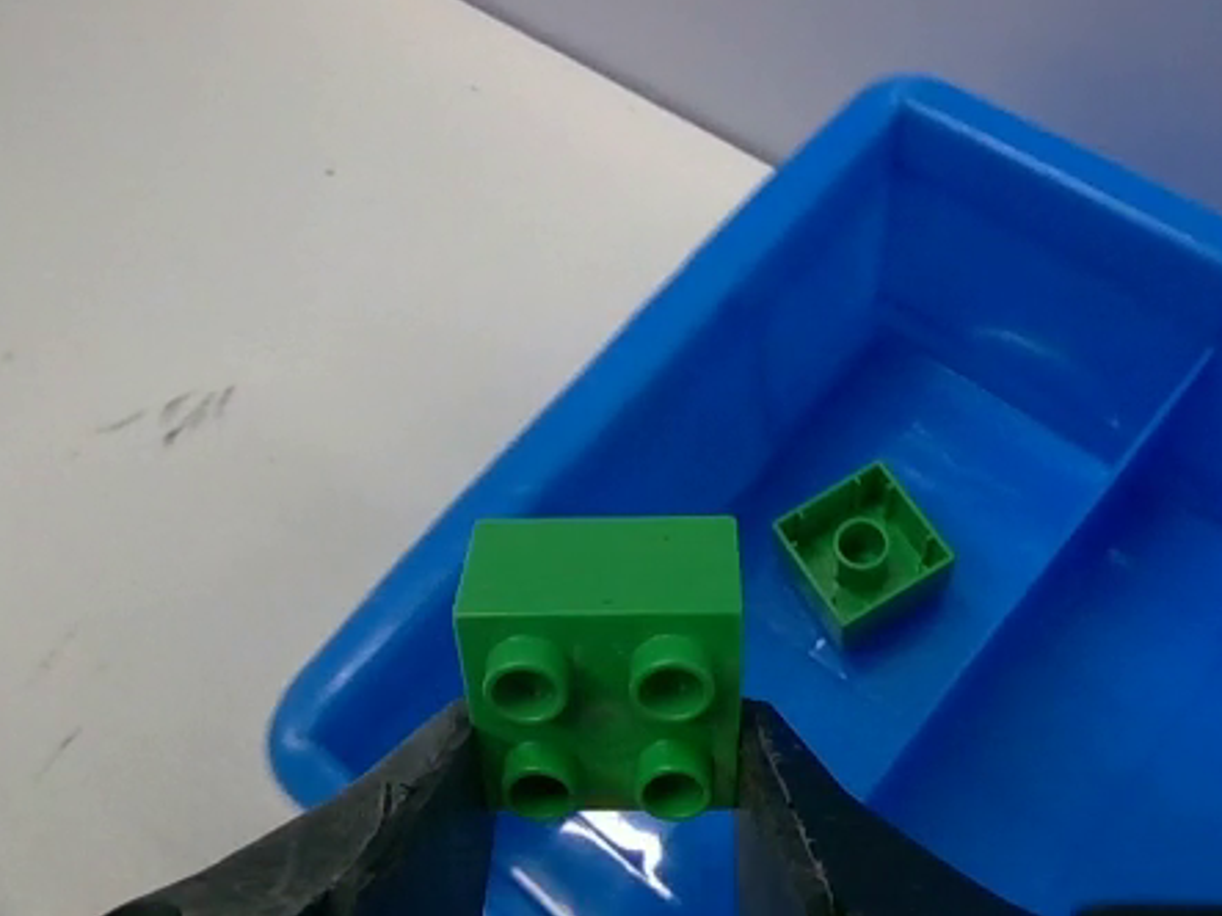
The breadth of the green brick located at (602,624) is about three centimetres.
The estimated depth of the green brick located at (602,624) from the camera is twelve centimetres.
